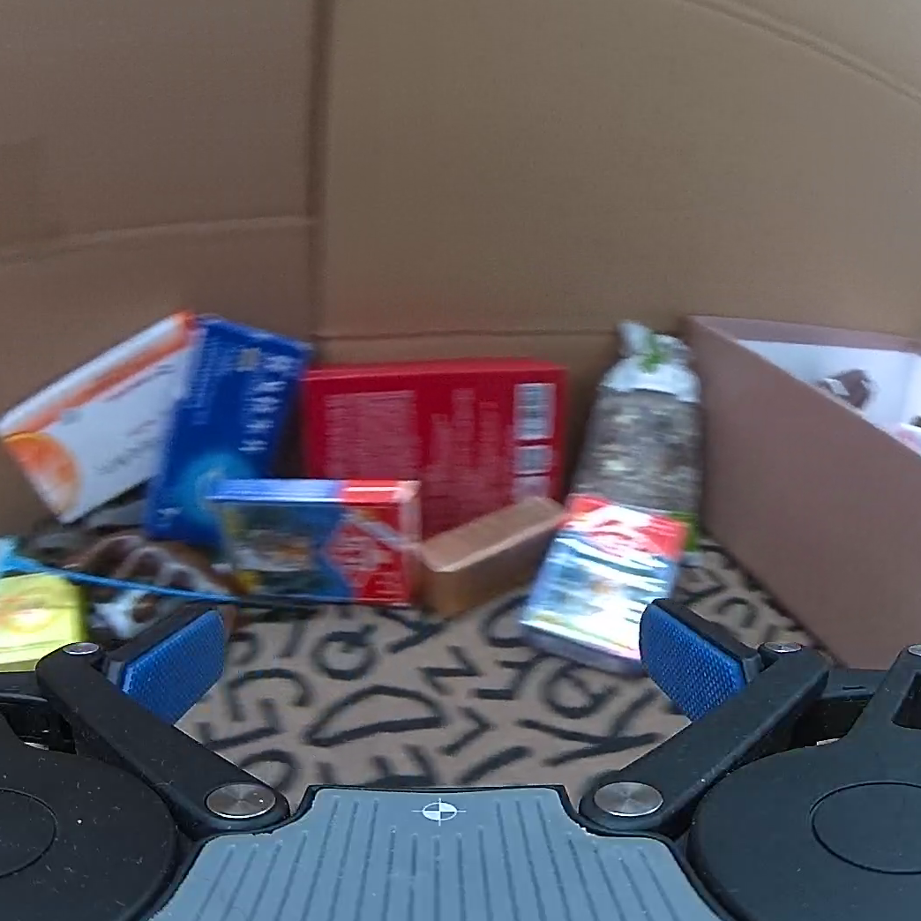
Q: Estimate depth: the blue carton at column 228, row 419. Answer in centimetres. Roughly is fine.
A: approx. 30 centimetres
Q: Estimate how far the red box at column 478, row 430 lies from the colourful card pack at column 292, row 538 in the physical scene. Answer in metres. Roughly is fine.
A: approx. 0.11 metres
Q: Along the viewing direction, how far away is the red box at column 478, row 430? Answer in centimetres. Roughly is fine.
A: approx. 33 centimetres
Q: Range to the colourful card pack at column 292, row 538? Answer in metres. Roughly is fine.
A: approx. 0.29 metres
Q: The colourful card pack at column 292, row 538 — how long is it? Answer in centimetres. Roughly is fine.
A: approx. 9 centimetres
